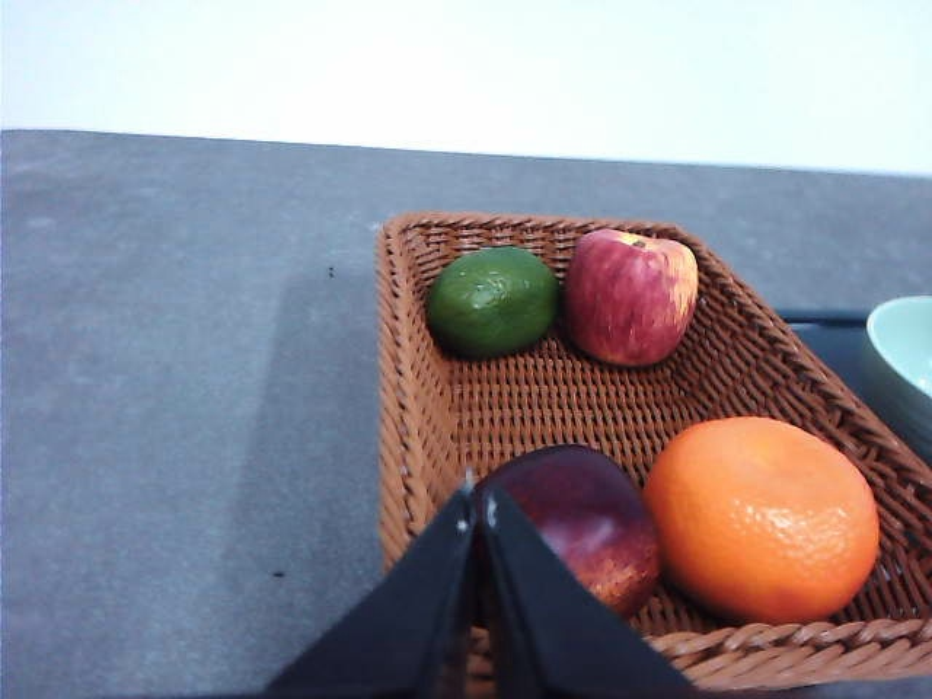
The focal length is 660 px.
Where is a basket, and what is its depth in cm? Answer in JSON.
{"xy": [455, 414], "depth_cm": 32.4}
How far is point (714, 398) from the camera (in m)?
0.34
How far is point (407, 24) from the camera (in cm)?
63.5
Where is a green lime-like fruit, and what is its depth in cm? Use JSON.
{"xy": [492, 299], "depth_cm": 33.5}
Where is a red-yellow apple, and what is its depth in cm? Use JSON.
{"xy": [632, 284], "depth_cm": 33.3}
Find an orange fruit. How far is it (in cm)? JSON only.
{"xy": [765, 516], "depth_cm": 21.1}
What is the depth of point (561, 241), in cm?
41.3
